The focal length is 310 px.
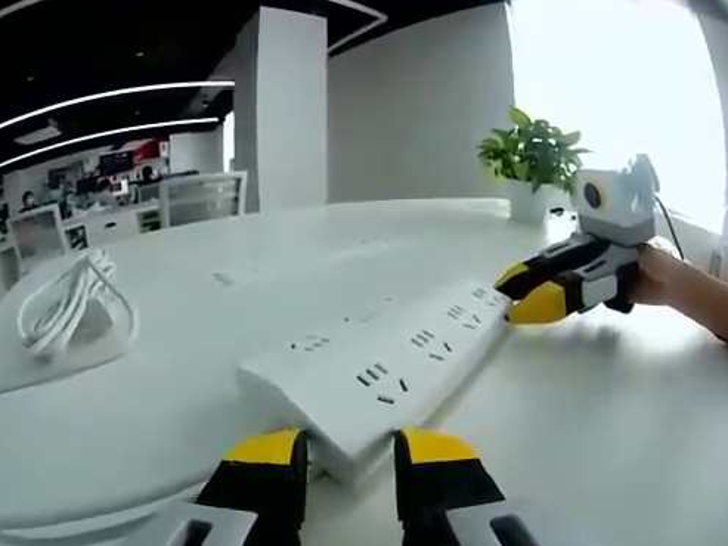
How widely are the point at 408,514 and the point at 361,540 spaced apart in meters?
0.048

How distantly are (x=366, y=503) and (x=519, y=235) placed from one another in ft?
2.221

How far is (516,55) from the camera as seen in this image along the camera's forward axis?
181.8cm

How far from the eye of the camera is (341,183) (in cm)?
363.0

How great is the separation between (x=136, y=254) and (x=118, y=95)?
4.851m

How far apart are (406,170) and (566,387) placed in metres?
2.958

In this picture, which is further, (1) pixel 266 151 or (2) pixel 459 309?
(1) pixel 266 151

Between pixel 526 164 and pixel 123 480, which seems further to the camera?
pixel 526 164

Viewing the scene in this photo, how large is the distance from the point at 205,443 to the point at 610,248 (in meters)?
0.339

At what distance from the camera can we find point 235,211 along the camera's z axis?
145.8cm

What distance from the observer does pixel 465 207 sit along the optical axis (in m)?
1.100

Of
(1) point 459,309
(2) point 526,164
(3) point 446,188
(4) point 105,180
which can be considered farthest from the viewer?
(4) point 105,180

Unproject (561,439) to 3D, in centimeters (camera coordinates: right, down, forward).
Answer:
(11.0, 8.8, 12.8)

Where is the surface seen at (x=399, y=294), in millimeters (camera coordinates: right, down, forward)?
(36, 21, 315)

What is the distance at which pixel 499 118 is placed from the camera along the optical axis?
6.844ft

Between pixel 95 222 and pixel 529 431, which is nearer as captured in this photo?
pixel 529 431

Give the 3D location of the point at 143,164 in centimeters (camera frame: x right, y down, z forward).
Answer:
(-353.5, -183.4, 395.5)

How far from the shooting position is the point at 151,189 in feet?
8.048

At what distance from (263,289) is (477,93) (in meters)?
2.587

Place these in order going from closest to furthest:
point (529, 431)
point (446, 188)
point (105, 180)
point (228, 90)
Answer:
point (529, 431)
point (446, 188)
point (105, 180)
point (228, 90)

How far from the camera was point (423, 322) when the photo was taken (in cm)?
18.5

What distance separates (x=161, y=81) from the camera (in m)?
3.246

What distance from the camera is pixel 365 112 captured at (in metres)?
3.089
